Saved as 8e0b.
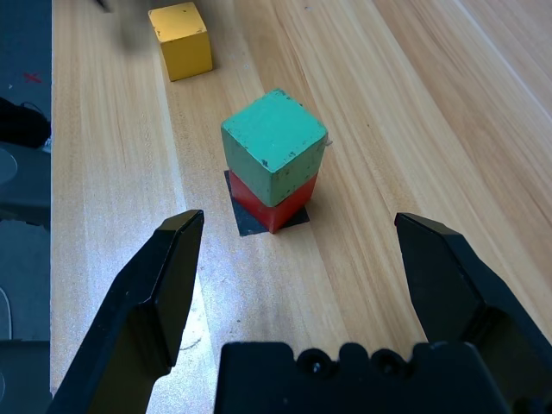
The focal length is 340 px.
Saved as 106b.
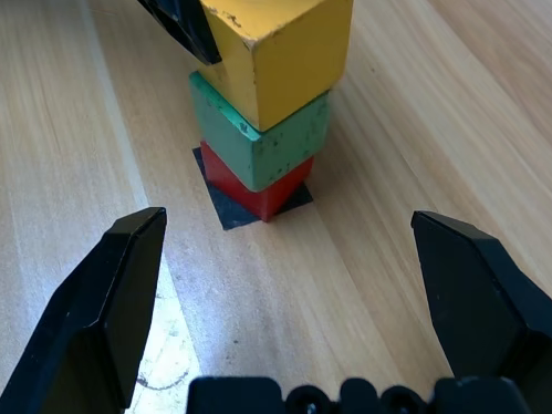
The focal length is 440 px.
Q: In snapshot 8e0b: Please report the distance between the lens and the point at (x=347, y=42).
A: 0.318 metres
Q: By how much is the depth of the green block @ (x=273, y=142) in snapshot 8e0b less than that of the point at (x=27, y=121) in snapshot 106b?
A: 0.074 metres
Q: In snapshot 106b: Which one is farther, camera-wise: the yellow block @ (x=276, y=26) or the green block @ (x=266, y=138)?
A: the green block
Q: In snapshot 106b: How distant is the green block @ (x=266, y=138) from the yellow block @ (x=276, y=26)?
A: 0.041 metres
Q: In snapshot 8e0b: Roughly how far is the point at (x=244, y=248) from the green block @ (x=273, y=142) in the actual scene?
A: 0.082 metres
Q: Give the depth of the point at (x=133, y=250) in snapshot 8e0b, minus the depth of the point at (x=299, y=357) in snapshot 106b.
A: 0.031 metres
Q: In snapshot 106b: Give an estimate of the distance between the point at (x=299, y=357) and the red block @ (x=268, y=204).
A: 0.069 metres
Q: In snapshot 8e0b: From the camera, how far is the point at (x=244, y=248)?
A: 0.225 metres
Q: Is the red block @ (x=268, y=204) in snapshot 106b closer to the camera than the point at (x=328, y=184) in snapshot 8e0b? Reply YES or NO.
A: YES
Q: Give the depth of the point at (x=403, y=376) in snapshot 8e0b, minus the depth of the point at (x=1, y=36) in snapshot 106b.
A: -0.220 metres
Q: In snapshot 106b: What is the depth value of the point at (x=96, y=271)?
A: 0.089 metres
